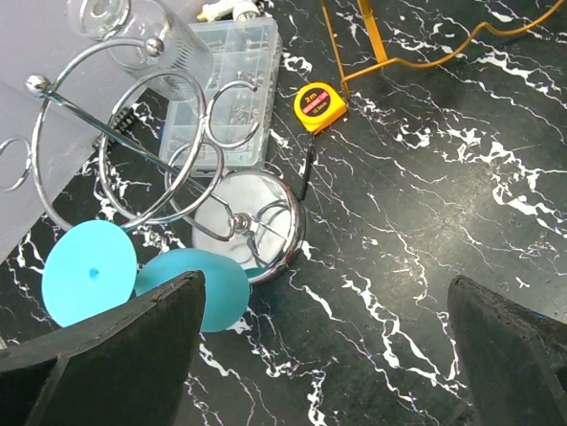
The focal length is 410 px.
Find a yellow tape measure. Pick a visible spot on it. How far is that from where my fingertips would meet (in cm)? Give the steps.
Where the fingertips would meet: at (324, 283), depth ≈ 14.9 cm
Yellow tape measure: at (319, 107), depth ≈ 51.4 cm
Forward = object depth - fingertip depth = 51.4 - 14.9 = 36.5 cm
Right of the fingertips ≈ -1.1 cm
Down from the fingertips ≈ -17.4 cm
Total distance = sqrt(forward^2 + right^2 + down^2) = sqrt(36.5^2 + (-1.1)^2 + (-17.4)^2) = 40.5 cm
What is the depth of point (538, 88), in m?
0.472
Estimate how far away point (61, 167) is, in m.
0.593
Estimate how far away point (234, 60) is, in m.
0.533
